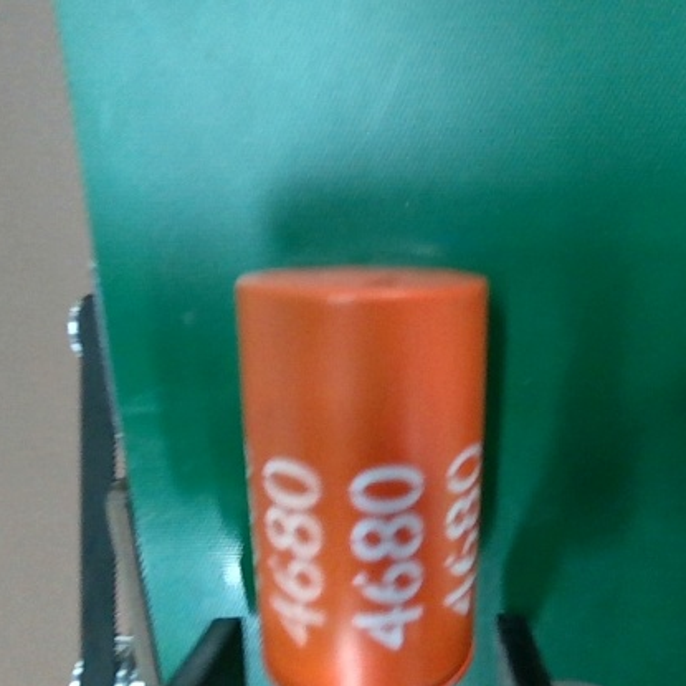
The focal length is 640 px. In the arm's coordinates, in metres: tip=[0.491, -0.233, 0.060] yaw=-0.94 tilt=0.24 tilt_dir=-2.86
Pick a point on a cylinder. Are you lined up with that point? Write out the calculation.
Cylinder: at (366, 513)
Where the gripper would land: (371, 646)
Gap right in the picture ≈ 0.006 m
Gap up in the picture ≈ 0.056 m
Picture right, in the arm's axes = (cos(yaw), sin(yaw)) = (cos(-0.94), sin(-0.94)) = (0.590, -0.808)
Picture up, in the arm's axes = (-sin(yaw), cos(yaw)) = (0.808, 0.590)
Move = gap right × picture right + gap up × picture up = 0.006 × (0.590, -0.808) + 0.056 × (0.808, 0.590) = (0.049, 0.028) m
Goal = tip + move = (0.491, -0.233) + (0.049, 0.028) = (0.540, -0.205) m
Length of the move = √(0.049² + 0.028²) = 0.056 m
Lined up (within 0.02 m)? 0.056 ≥ 0.02, so no
